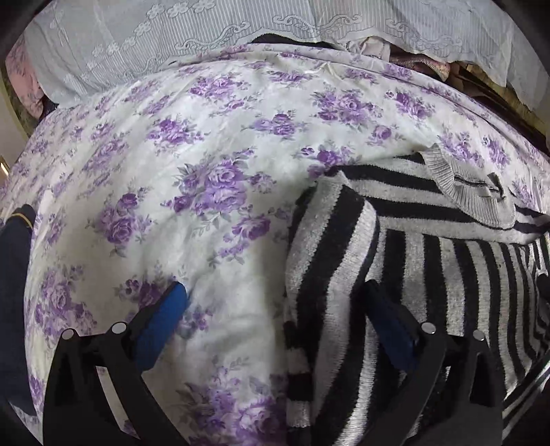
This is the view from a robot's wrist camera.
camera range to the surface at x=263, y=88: 217 mm
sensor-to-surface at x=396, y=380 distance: 70 mm
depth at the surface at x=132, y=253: 121 mm
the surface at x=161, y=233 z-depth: 132 mm
